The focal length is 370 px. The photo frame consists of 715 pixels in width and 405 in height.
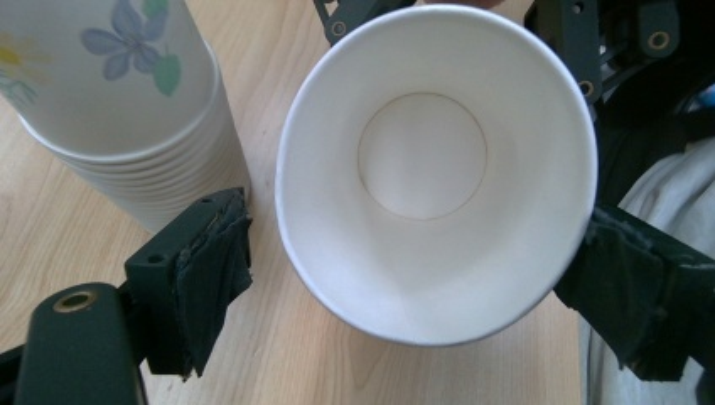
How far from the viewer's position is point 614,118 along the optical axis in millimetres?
290

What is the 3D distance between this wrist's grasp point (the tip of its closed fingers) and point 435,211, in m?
0.016

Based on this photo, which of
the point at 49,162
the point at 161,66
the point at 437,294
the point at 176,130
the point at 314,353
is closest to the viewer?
the point at 437,294

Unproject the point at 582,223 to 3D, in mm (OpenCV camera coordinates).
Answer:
(46, 4, 74)

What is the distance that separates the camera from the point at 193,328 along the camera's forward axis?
7.3 cm

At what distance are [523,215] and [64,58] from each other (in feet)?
0.406

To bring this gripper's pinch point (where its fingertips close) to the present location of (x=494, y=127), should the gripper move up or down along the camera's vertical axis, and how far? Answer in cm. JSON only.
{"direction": "up", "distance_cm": 2.2}

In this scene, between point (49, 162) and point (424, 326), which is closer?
point (424, 326)

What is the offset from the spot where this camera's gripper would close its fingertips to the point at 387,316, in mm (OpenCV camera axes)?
(-2, 28, -14)

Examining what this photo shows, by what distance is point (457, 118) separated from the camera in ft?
0.335

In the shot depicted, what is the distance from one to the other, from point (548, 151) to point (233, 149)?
0.147 meters

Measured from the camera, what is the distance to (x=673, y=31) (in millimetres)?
104

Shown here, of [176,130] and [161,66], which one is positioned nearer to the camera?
[161,66]

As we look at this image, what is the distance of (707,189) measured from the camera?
22.3 centimetres

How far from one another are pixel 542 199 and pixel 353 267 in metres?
0.049

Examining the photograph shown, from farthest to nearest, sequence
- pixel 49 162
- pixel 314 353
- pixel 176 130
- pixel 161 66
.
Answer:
pixel 49 162 → pixel 314 353 → pixel 176 130 → pixel 161 66

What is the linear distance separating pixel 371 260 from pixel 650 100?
0.306m

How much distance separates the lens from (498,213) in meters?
0.097

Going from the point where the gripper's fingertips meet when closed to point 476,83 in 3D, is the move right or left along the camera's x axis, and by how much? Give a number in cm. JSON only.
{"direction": "right", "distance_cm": 1.8}

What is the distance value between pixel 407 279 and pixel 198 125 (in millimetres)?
101

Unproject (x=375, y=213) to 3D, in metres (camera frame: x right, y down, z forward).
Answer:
(0.005, 0.003, 0.113)

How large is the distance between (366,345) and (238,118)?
168mm

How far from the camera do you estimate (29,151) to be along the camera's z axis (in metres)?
0.223

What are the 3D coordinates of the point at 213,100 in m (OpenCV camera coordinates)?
(-0.057, -0.041, 0.145)

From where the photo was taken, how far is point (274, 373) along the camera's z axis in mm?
193

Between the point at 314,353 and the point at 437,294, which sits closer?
the point at 437,294

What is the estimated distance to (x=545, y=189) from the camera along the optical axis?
3.25 inches
